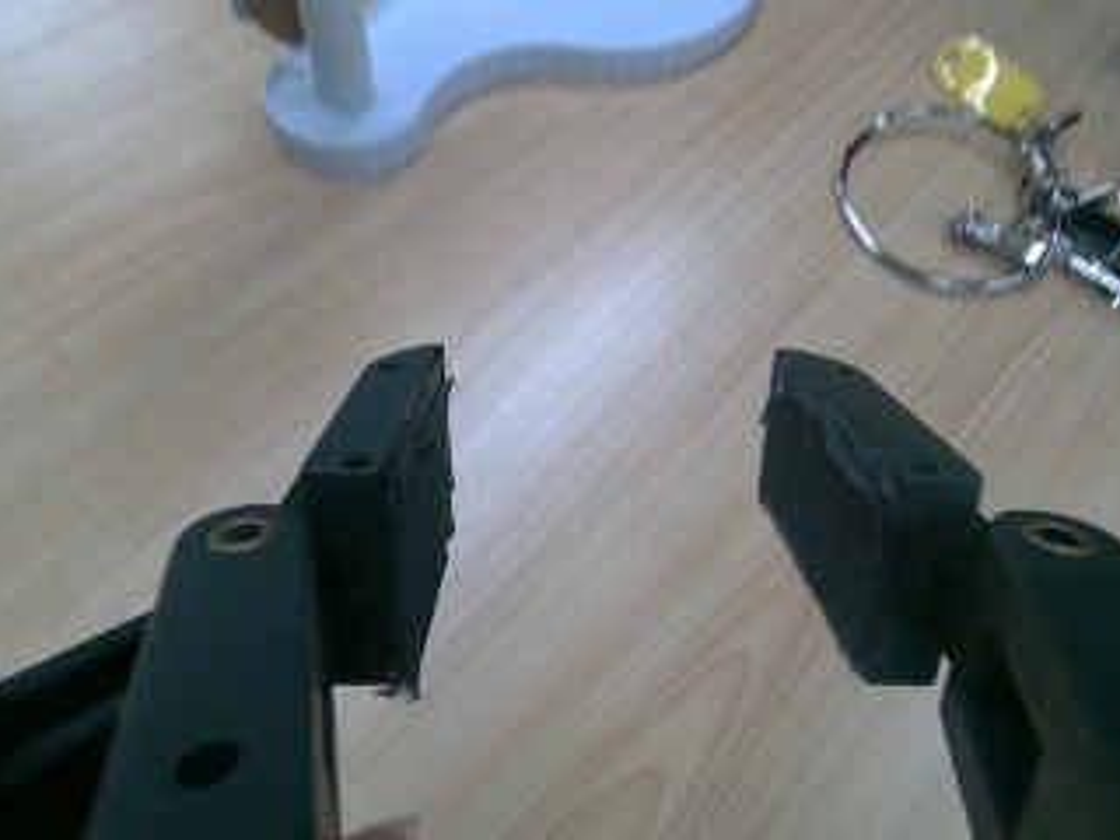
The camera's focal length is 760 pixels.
Give me the longest visible dimension of the yellow tag located at [978, 78]. (in centimeters) Answer in a sentence.
It comes to about 4.4 centimeters.
What's the depth to the yellow tag located at [978, 78], in centimeters? Answer in a sentence.
Its depth is about 31.8 centimeters.
